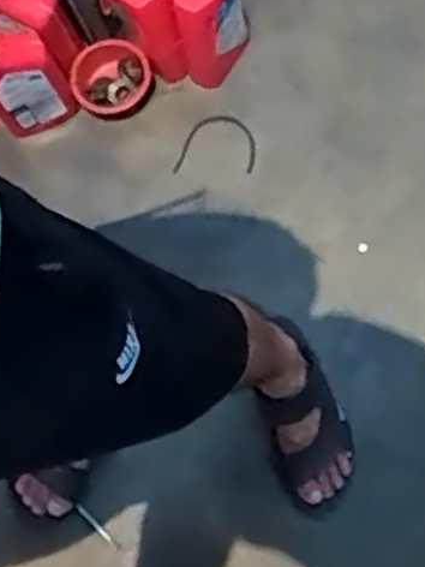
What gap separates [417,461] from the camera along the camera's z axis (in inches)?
47.39

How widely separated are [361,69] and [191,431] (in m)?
0.612

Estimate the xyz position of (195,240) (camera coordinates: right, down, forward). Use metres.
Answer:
(-0.025, -0.065, 1.324)

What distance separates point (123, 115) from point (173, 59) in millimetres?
128

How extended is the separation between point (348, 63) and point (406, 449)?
0.597 meters

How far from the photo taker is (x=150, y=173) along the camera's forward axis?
4.465 ft

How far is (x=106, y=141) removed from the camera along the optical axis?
4.464 feet

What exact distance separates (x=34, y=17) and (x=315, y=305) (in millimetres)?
562

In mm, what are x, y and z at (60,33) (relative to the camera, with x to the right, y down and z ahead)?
(-210, -352, 1239)

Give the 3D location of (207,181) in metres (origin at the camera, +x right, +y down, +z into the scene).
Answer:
(-0.007, -0.157, 1.343)

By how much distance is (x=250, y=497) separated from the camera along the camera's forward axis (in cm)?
121.9

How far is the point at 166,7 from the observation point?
1215mm

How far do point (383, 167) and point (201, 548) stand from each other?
1.989ft

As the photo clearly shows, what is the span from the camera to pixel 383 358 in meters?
1.230

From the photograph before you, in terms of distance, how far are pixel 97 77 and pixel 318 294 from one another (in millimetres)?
499

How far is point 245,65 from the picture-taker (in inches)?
52.48

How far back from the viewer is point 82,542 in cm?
122.9

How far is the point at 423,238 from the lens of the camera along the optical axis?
1250mm
